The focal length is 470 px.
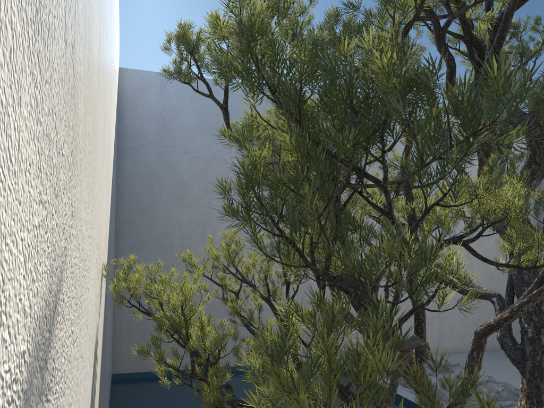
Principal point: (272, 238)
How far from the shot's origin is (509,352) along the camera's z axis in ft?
6.35

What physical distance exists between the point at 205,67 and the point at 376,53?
1246 millimetres

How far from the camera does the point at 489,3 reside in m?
1.84

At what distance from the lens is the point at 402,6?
982 mm

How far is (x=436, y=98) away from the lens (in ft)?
1.68

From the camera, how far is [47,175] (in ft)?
1.43

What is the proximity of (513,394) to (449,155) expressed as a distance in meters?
3.72

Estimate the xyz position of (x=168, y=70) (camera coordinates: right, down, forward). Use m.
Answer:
(-0.35, -0.56, 1.56)

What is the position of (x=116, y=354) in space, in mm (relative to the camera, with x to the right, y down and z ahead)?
(-1387, 1032, 4180)

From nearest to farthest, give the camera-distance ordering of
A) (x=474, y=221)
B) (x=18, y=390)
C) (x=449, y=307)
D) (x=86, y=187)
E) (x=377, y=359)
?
1. (x=18, y=390)
2. (x=377, y=359)
3. (x=86, y=187)
4. (x=474, y=221)
5. (x=449, y=307)

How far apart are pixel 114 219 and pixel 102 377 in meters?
2.02

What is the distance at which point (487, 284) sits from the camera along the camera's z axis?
5430 mm

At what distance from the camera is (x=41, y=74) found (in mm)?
391

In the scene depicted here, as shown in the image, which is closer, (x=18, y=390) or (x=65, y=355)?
(x=18, y=390)

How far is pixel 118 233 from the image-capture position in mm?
4214

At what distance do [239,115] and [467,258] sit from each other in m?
3.03

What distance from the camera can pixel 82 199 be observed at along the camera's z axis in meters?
0.81

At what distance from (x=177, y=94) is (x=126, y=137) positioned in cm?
63

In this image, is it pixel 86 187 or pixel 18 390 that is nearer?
pixel 18 390

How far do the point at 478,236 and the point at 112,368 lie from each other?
3836 mm

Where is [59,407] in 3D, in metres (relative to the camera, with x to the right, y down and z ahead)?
(-0.25, 0.20, 0.56)

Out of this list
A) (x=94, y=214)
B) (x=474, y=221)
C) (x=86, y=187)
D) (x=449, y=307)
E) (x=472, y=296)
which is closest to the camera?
(x=472, y=296)

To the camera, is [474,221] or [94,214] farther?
[94,214]
